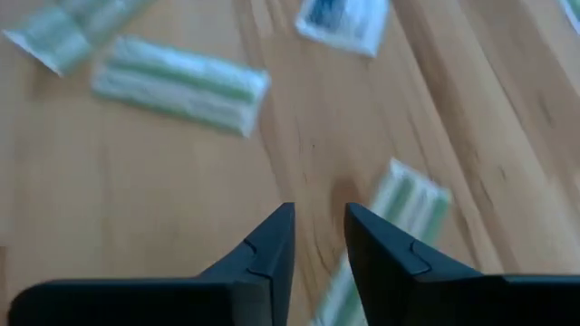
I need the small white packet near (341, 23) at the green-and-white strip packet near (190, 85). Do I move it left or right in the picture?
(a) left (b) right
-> (a)
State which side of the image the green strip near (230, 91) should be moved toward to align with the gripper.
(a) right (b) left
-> (a)
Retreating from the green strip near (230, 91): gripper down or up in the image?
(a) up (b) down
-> (b)
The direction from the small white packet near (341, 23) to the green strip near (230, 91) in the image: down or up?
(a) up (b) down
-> (b)
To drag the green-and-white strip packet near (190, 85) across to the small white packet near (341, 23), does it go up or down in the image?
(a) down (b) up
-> (b)
